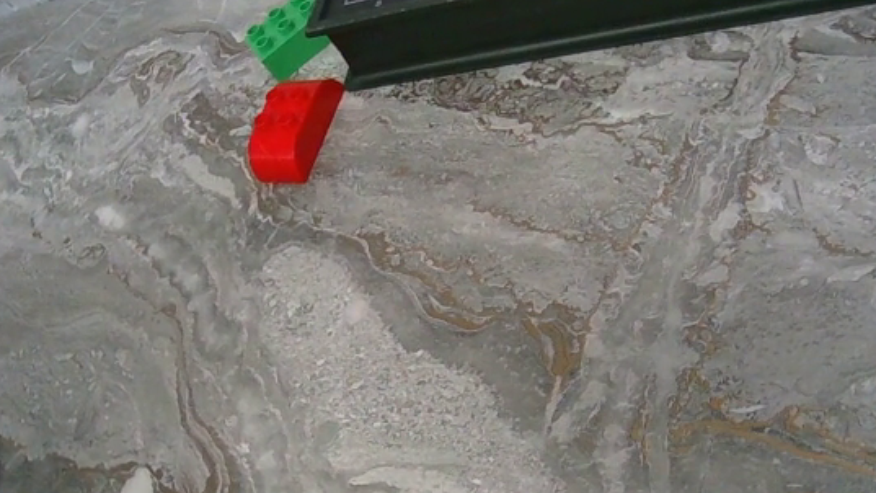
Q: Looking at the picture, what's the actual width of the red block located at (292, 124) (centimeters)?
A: about 3.6 cm
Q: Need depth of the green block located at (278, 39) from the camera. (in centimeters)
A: about 36.6 cm
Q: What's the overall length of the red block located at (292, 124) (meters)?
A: about 0.057 m
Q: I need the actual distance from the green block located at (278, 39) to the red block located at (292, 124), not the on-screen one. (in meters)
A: about 0.075 m
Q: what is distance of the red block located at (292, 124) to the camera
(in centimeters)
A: about 32.5 cm
